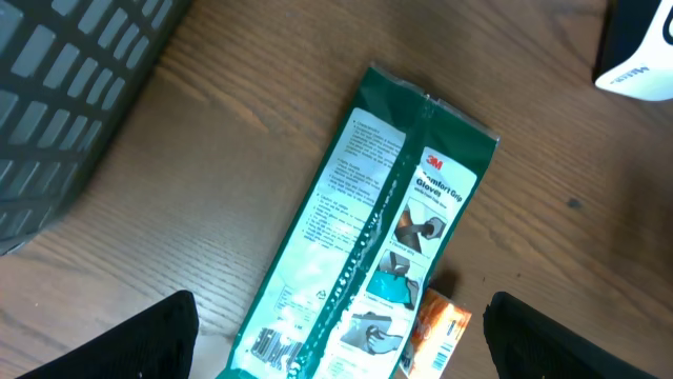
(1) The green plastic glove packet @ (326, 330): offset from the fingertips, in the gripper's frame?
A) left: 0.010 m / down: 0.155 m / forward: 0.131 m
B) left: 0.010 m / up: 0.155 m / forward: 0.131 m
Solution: A
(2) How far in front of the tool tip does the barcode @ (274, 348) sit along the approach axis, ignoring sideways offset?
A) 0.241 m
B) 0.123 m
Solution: B
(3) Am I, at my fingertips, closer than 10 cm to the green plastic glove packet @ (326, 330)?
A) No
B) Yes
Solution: A
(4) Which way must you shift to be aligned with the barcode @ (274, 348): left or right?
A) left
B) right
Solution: A
